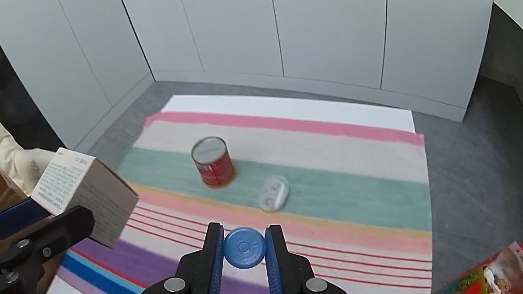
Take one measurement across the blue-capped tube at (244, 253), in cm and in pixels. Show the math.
Real size ≈ 1.9 cm
Opposite edges: (244, 226), (244, 269)
Size in pixels = 269 − 226 = 43 px
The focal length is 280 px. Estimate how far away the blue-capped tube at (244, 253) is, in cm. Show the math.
Distance from the camera = focal length × real size ÷ size in pixels = 280 × 1.9 ÷ 43 = 12.4 cm
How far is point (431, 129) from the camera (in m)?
1.002
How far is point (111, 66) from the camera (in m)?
1.387
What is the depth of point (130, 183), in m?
0.481
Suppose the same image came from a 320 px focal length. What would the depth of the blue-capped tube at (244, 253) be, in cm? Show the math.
Distance from the camera = focal length × real size ÷ size in pixels = 320 × 1.9 ÷ 43 = 14.1 cm
